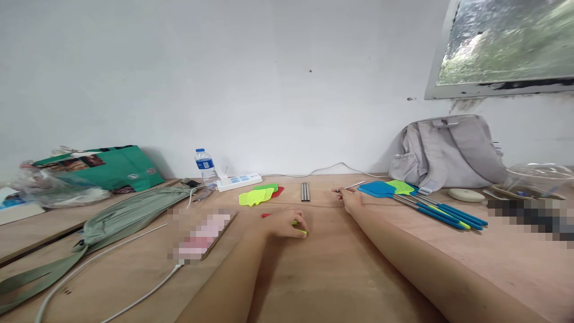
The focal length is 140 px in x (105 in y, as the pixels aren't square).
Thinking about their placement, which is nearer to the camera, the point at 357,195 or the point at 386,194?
the point at 357,195

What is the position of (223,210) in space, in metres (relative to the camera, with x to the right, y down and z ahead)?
(-0.227, 0.212, 0.479)

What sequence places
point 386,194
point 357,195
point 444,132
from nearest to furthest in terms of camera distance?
point 357,195 < point 386,194 < point 444,132

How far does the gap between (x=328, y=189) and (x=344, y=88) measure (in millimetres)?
541

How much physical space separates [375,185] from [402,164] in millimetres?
154

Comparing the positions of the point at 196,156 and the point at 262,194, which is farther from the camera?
the point at 196,156

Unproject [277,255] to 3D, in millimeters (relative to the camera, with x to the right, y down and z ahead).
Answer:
(-29, 257, 300)

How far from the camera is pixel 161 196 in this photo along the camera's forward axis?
52.4cm

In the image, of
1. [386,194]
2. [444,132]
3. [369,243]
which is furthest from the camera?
[444,132]

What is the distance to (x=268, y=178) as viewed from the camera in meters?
0.742

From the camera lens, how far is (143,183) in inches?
27.13

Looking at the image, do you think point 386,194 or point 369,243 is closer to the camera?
point 369,243

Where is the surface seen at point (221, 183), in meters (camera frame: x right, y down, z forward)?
(-0.304, 0.119, 0.623)

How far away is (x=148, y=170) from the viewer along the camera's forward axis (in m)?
0.706

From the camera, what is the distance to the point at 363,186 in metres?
0.587

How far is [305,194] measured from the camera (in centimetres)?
54.4

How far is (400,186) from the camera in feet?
1.794

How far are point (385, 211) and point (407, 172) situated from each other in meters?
0.271

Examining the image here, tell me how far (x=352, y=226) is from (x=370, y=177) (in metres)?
0.398

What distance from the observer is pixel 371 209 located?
0.443 metres

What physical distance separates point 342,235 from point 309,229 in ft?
0.263

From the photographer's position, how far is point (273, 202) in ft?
1.650

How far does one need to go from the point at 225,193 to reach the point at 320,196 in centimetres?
38.7
